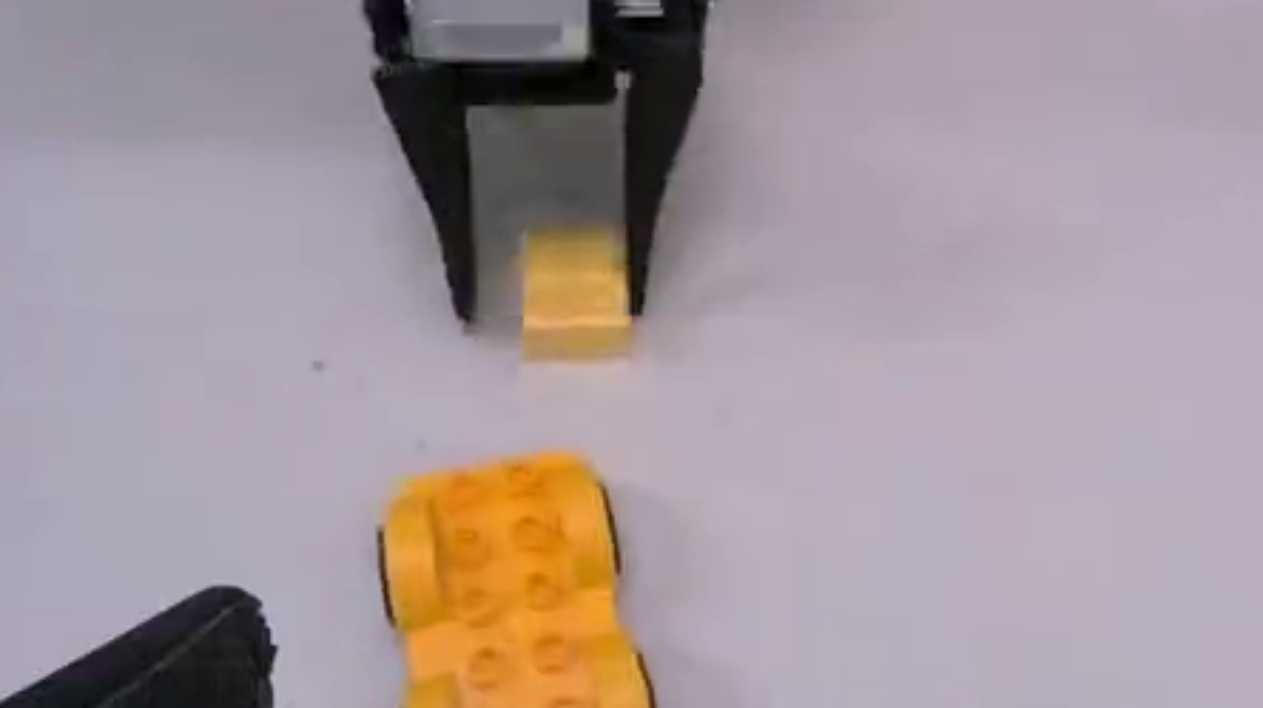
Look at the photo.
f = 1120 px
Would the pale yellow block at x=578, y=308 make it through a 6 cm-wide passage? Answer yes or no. yes
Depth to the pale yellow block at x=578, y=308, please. The camera is 34.3 cm from the pale yellow block at x=578, y=308.
